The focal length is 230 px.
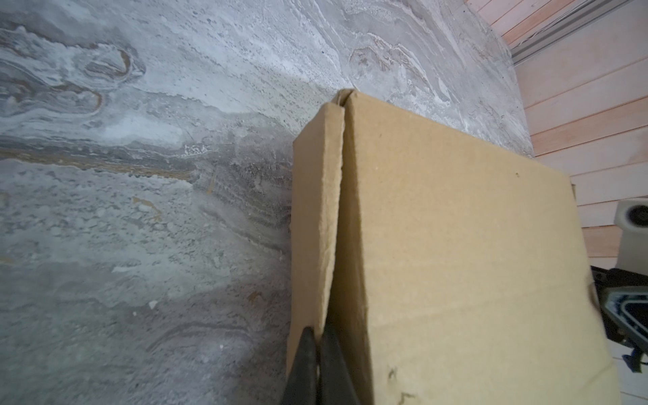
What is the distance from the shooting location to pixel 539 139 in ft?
1.982

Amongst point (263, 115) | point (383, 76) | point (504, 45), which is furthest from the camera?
point (504, 45)

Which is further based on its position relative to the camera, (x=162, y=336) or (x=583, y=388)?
(x=583, y=388)

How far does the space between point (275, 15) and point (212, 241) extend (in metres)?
0.175

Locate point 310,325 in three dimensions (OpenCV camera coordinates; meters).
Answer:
(-0.003, 0.045, 0.094)

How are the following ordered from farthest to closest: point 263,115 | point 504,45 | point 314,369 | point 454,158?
1. point 504,45
2. point 263,115
3. point 454,158
4. point 314,369

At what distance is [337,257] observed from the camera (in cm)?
10.0

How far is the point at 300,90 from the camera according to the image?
0.186 m

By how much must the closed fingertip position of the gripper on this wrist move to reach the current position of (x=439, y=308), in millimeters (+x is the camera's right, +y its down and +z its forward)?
(56, -9, 9)

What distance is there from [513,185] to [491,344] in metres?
0.109

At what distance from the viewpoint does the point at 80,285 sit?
0.101 m

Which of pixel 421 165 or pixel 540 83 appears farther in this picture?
pixel 540 83

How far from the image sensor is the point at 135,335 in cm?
10.8

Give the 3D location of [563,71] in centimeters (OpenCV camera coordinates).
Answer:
(60.9, -31.9, 56.2)

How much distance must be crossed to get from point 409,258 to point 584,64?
0.804m

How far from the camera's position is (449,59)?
0.362m

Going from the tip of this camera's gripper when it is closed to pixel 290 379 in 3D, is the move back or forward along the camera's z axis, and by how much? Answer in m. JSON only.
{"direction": "back", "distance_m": 0.027}

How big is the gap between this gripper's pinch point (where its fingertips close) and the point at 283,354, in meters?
0.066

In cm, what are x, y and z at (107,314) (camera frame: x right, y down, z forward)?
(-9.6, 4.5, 10.4)

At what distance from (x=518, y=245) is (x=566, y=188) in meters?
0.141

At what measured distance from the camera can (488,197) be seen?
0.468 feet

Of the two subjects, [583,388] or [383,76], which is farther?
[383,76]

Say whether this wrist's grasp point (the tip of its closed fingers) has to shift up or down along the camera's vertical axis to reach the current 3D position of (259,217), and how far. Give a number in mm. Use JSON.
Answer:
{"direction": "up", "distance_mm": 45}

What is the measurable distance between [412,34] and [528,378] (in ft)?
1.172

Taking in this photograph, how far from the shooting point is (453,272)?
0.111 metres

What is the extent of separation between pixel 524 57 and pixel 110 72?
87.7cm

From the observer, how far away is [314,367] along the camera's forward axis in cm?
7.1
